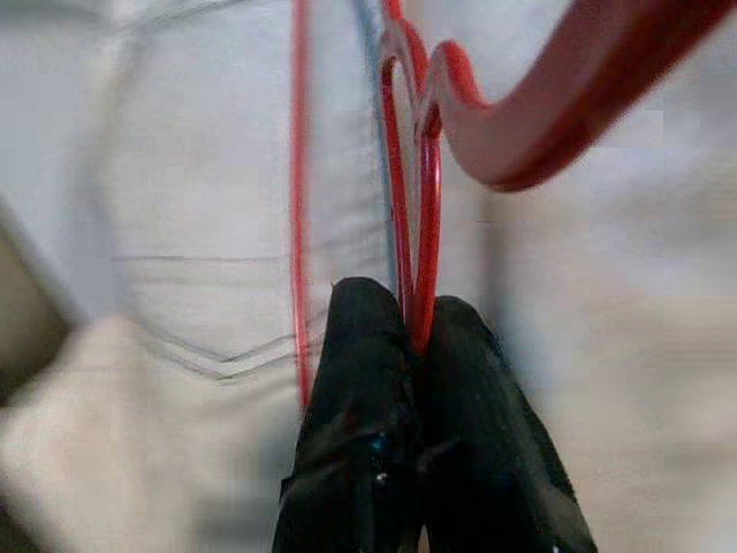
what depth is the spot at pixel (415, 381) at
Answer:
7.3 cm.
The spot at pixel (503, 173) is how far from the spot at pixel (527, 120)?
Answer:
0.9 cm.
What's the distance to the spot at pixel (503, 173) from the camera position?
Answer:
6.8 cm.
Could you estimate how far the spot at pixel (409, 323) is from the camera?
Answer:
7.9 cm.
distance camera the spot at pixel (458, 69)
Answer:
7.2 cm.
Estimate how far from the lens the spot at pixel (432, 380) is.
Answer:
6.9 cm.
